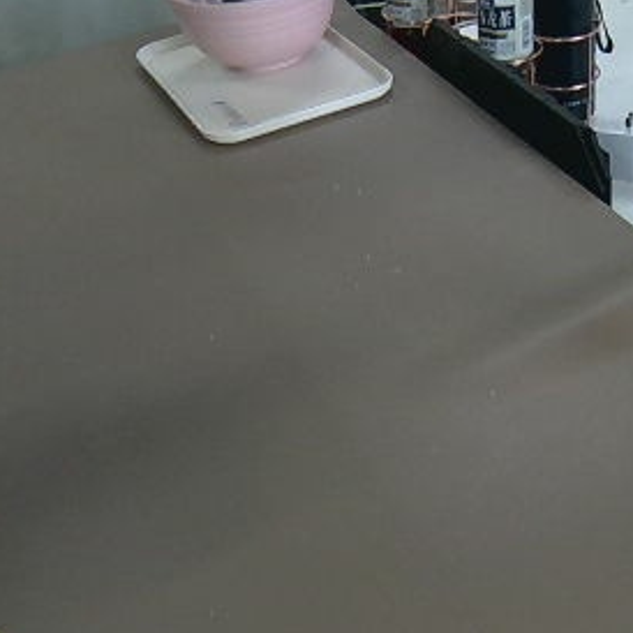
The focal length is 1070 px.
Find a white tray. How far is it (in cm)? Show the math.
Position in the image: (229, 105)
Edge pixels: (166, 90), (390, 80)
Span in the image = √((390 − 166)² + (90 − 80)²) = 224 px
True span ≈ 25.8 cm
Depth = focal length × true span / span in the image = 1070 × 25.8 / 224 = 123.2 cm
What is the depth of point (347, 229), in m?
0.967
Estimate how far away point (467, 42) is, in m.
1.150
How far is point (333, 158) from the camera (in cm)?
107.0
